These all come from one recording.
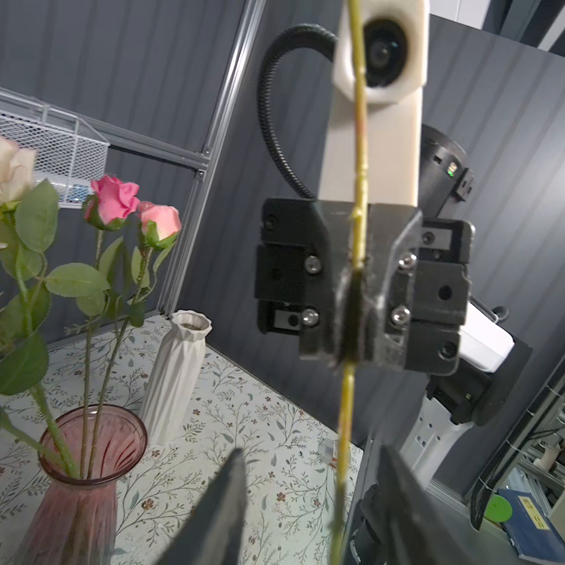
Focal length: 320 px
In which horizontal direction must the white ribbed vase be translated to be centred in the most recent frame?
Right
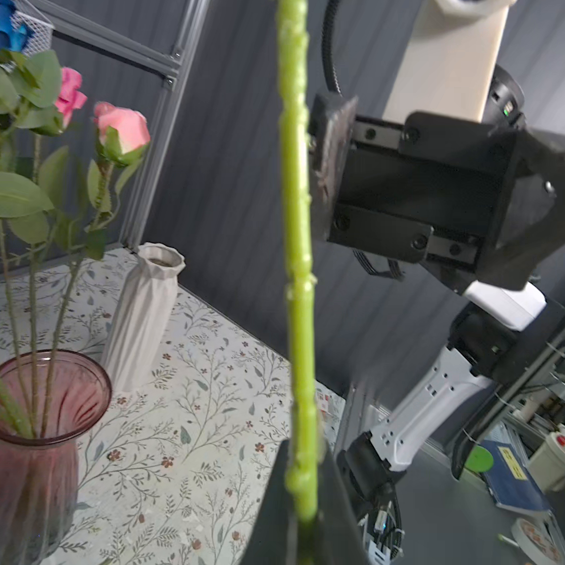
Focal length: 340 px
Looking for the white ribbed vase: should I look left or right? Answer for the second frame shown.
Left
